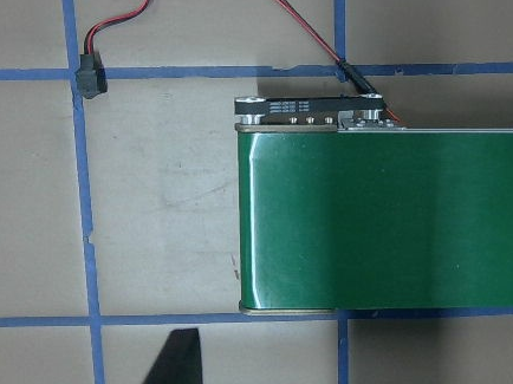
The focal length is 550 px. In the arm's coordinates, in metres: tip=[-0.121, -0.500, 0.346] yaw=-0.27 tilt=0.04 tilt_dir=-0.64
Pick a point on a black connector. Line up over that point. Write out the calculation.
Black connector: pixel (90, 75)
Where the gripper would land: (325, 169)
Gap right in the picture ≈ -0.200 m
Gap up in the picture ≈ 0.078 m
Picture right, in the arm's axes = (cos(yaw), sin(yaw)) = (cos(-0.27), sin(-0.27)) = (0.964, -0.267)
Picture up, in the arm's axes = (-sin(yaw), cos(yaw)) = (0.267, 0.964)
Move = gap right × picture right + gap up × picture up = -0.200 × (0.964, -0.267) + 0.078 × (0.267, 0.964) = (-0.172, 0.129) m
New position = tip + move = (-0.121, -0.500) + (-0.172, 0.129) = (-0.293, -0.371) m
Distance to move = √((-0.172)² + 0.129²) = 0.215 m
Lined up to begin with (within 0.02 m)? 0.215 ≥ 0.02, so no
